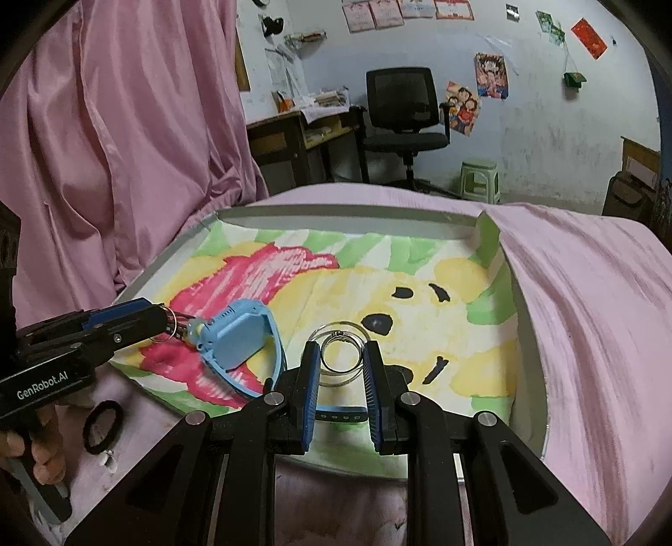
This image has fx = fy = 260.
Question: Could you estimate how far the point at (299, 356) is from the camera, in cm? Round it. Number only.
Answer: 17

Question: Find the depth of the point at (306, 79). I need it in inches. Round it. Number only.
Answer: 59

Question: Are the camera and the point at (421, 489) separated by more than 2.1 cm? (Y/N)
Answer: Y

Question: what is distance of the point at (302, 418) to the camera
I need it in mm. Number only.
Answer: 68

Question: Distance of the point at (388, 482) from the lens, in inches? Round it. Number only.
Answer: 4

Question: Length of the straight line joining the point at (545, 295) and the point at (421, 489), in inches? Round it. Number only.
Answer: 9

